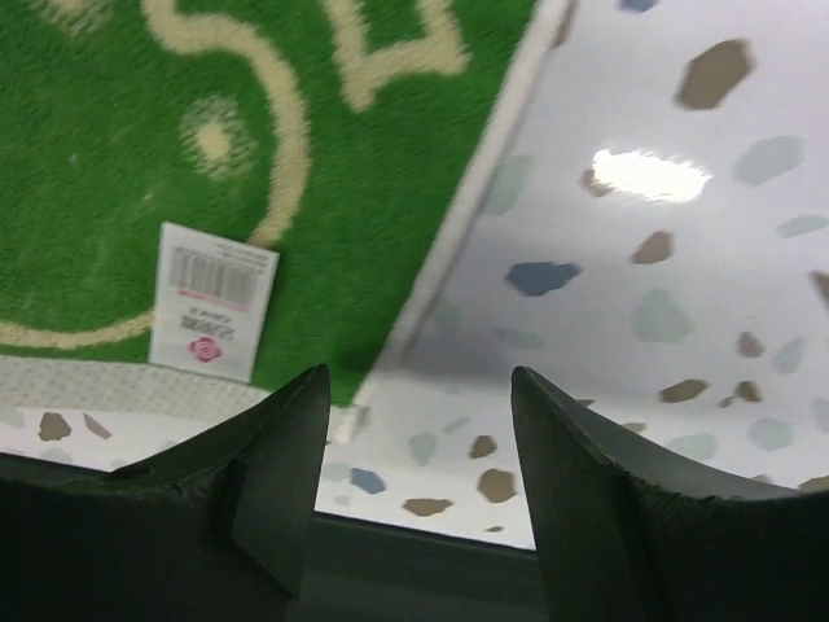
The gap from the gripper tips to the green towel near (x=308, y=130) is around seven centimetres.
Compared with the fingertips, the white label sits off to the side by six centimetres left.
